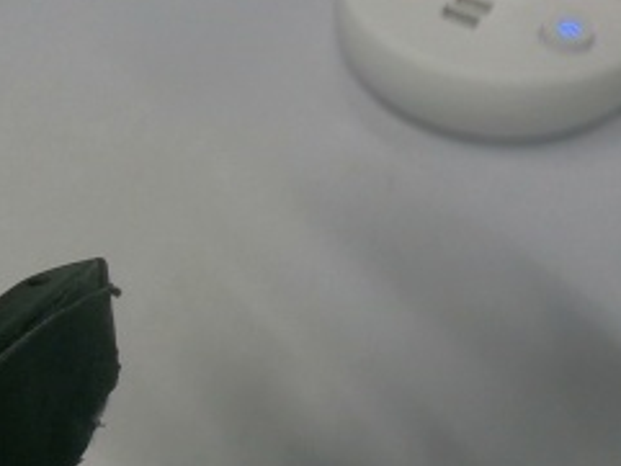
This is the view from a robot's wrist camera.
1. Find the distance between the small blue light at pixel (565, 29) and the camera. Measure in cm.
about 17.2 centimeters
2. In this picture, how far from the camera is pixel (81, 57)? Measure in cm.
about 23.3 centimeters
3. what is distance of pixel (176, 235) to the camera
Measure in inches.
about 7.1 inches
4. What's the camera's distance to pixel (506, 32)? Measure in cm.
about 17.6 centimeters
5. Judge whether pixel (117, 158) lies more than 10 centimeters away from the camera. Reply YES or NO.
YES
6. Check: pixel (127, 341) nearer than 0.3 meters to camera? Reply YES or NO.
YES
